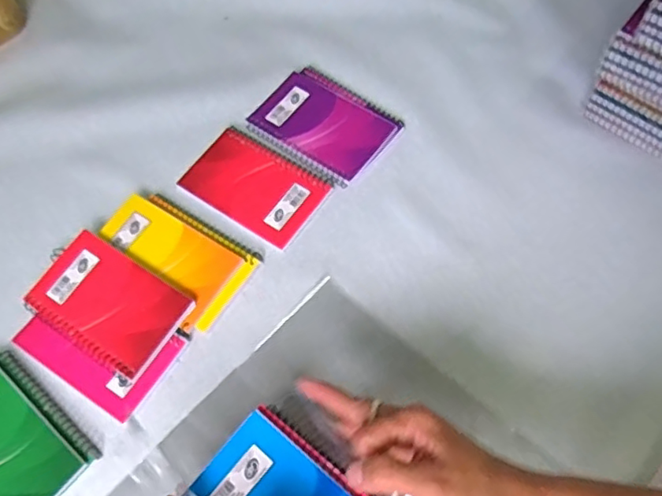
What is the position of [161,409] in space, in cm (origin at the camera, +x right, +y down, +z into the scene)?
(-13.8, 13.1, 47.3)

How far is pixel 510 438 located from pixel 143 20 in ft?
1.90

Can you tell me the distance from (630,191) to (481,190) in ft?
0.45

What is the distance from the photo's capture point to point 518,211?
1.755 ft

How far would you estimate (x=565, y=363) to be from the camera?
1.565ft

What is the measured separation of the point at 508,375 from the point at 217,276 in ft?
0.85

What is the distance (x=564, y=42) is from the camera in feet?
2.06

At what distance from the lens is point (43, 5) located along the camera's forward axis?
68.8 centimetres

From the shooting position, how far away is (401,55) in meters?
0.63

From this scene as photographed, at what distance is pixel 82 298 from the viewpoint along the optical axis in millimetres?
504

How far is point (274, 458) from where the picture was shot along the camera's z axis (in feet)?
1.30

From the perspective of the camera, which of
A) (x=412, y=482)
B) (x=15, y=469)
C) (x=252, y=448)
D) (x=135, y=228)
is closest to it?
(x=412, y=482)

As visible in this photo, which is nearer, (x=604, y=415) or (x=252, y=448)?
(x=252, y=448)

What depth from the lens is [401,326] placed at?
49.5cm

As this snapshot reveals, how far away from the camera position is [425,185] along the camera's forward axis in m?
0.56

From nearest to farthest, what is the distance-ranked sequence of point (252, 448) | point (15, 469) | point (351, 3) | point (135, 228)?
point (252, 448) → point (15, 469) → point (135, 228) → point (351, 3)

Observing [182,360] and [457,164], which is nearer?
[182,360]

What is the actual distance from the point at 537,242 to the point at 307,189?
21.6cm

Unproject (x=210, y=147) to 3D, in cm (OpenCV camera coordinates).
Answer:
(-12.0, -10.0, 58.1)

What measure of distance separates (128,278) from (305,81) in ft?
0.88

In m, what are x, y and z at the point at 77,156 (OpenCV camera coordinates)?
(-0.255, -0.093, 0.587)

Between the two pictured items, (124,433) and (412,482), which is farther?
(124,433)

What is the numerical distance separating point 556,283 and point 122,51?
515mm
